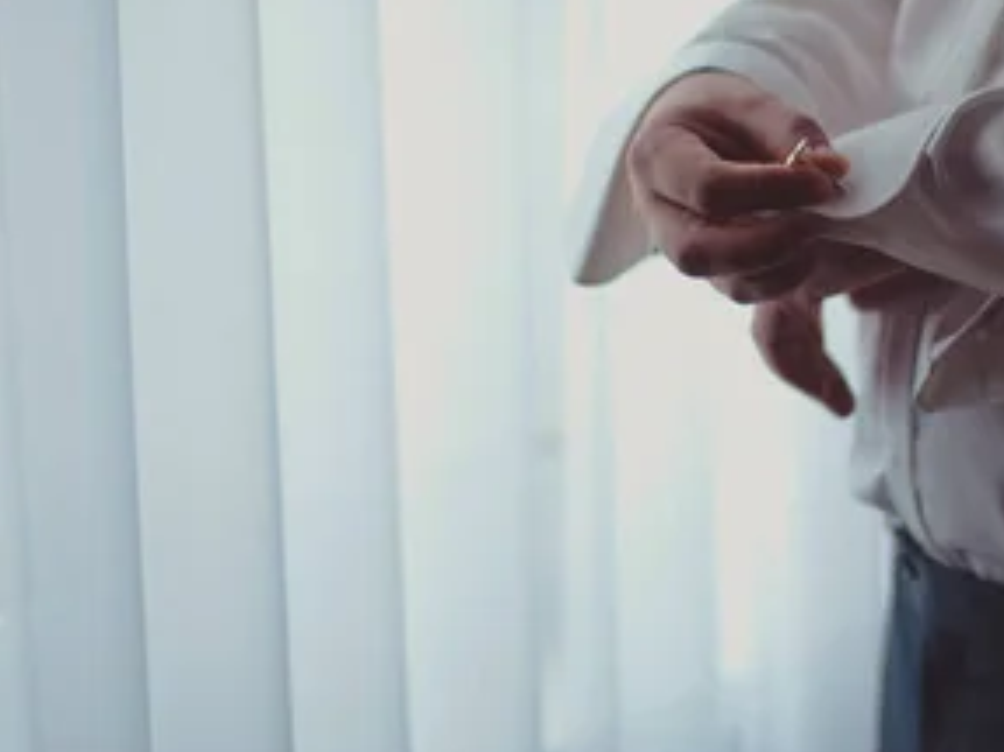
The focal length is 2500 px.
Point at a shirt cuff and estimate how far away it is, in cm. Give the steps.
Pixel: (603, 166)
Edges: (568, 253), (750, 47)
Size in pixels = √((750 − 568)² + (253 − 47)²) = 275 px
Real size ≈ 11.5 cm
Distance = focal length × real size ÷ size in pixels = 2500 × 11.5 ÷ 275 = 104.5 cm
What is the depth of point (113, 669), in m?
1.076
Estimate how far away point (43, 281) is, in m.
1.049
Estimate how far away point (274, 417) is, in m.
1.118
